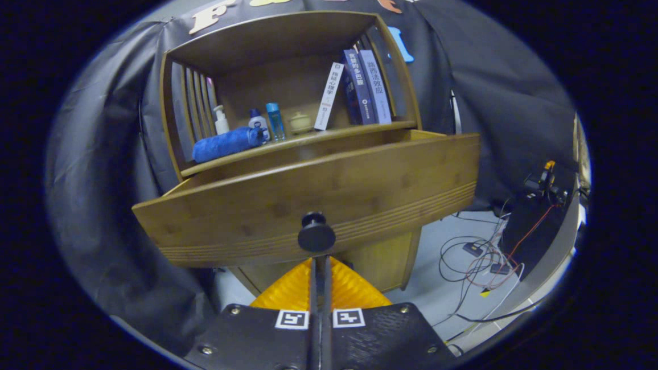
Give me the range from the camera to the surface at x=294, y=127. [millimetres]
roughly 560 mm

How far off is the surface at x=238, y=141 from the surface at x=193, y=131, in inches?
roughly 6.4 in

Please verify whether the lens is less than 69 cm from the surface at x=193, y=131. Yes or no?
yes

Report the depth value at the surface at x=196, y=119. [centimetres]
roughly 39.2 cm

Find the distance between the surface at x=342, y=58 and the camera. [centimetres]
roughly 42.4 cm

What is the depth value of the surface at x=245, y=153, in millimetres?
roughly 330 mm

